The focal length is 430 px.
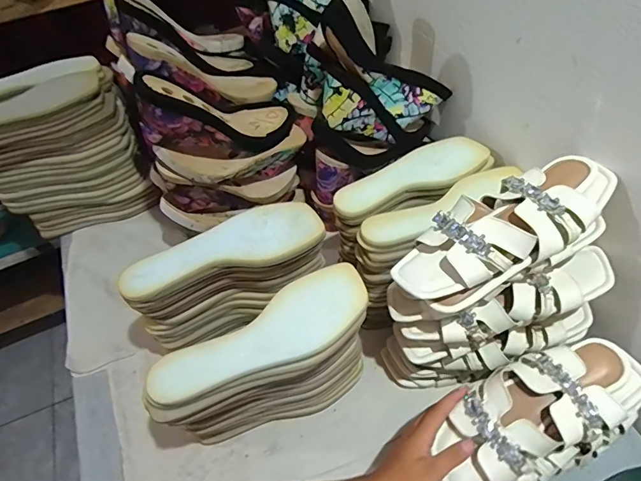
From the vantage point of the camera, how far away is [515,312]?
47.8 centimetres

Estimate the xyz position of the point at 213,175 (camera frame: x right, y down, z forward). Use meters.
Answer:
(-0.153, -0.093, 0.613)

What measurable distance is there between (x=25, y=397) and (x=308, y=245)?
4.229 feet

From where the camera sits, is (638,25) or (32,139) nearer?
(638,25)

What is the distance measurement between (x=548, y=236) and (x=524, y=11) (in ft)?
0.88

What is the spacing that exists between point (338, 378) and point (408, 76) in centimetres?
43.7

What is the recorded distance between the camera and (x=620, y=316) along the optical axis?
527mm

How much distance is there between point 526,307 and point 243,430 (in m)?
0.39

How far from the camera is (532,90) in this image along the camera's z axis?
53.0cm

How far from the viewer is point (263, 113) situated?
0.67m

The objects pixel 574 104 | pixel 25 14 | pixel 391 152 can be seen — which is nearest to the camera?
pixel 574 104

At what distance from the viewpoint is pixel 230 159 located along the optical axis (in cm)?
65.1

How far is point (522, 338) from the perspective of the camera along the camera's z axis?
529mm

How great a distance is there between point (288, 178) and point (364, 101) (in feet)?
0.61

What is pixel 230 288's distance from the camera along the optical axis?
0.56 m

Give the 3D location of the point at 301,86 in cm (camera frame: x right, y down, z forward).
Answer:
(-3.0, -24.7, 68.6)

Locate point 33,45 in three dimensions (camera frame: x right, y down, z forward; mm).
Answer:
(-570, -387, 848)

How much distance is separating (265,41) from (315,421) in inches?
25.89

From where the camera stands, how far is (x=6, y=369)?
4.493 feet

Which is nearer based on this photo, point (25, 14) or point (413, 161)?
point (413, 161)

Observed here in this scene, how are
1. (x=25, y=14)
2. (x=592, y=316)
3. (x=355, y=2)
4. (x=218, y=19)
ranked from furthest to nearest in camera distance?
1. (x=218, y=19)
2. (x=25, y=14)
3. (x=355, y=2)
4. (x=592, y=316)

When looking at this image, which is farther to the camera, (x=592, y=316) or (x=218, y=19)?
(x=218, y=19)

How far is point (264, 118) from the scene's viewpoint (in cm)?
65.9
